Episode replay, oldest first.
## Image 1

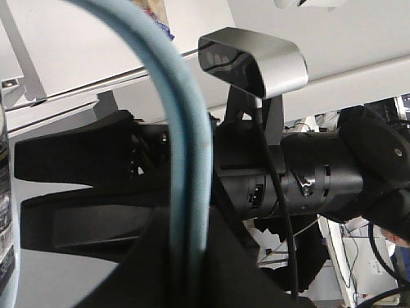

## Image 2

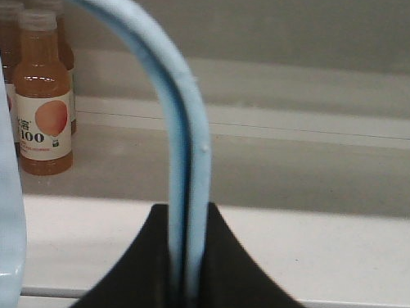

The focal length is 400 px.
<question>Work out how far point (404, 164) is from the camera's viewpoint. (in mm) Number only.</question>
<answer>609</answer>
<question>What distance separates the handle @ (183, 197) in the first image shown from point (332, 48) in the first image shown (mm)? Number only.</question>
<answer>1325</answer>
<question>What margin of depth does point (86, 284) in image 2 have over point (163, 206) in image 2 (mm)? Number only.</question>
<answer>243</answer>
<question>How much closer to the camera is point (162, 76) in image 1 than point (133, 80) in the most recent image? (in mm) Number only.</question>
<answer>501</answer>
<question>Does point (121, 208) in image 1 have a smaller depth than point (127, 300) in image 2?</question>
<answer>No</answer>
